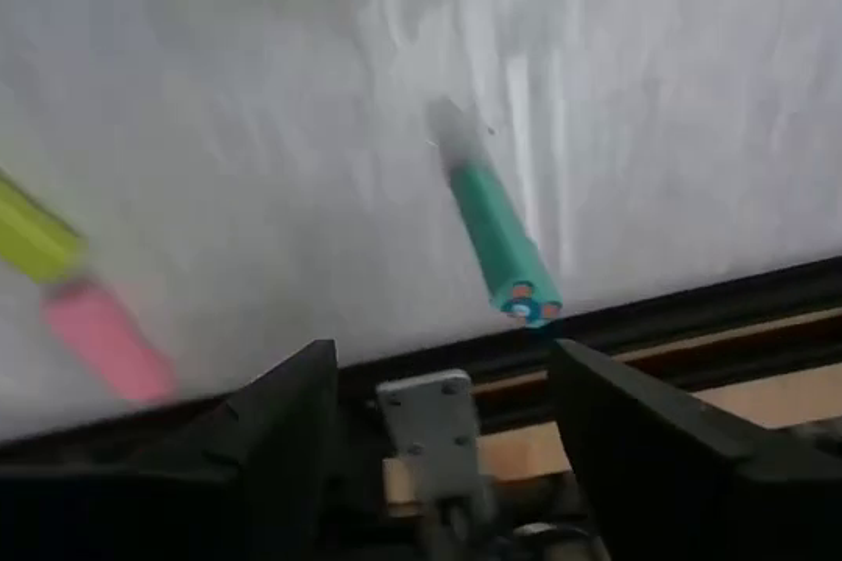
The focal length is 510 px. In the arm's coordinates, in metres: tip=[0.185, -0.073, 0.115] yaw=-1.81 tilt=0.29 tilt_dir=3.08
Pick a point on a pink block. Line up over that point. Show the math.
Pink block: pixel (88, 320)
Spot straight below the gripper: (396, 142)
Offset right in the image ≈ -0.145 m
Offset up in the image ≈ -0.077 m
Image right, in the arm's axes = (cos(yaw), sin(yaw)) = (cos(-1.81), sin(-1.81)) = (-0.237, -0.972)
Image up, in the arm's axes = (-sin(yaw), cos(yaw)) = (0.972, -0.237)
Move = offset right × image right + offset up × image up = -0.145 × (-0.237, -0.972) + (-0.077) × (0.972, -0.237) = (-0.040, 0.159) m
New position = tip + move = (0.185, -0.073) + (-0.040, 0.159) = (0.145, 0.086) m
Distance to move = √((-0.040)² + 0.159²) = 0.164 m
Already lined up (within 0.02 m)? 0.164 ≥ 0.02, so no
